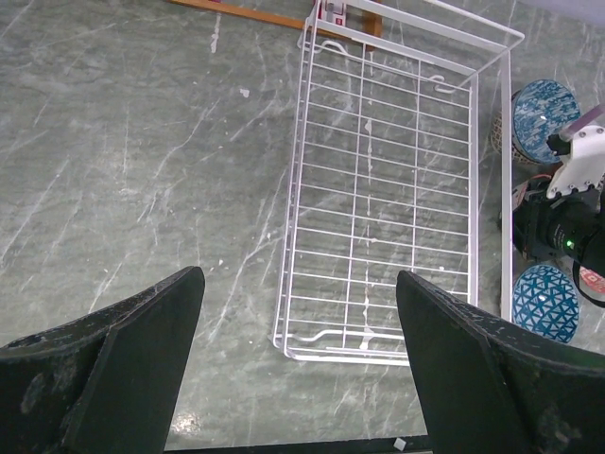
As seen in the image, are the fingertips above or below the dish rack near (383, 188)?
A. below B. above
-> A
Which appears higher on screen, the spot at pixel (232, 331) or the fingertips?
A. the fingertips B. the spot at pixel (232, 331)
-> A
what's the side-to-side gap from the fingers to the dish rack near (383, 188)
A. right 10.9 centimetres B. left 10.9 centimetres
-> A
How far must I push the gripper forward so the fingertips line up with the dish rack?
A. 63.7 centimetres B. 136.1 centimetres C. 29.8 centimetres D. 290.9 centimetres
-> C
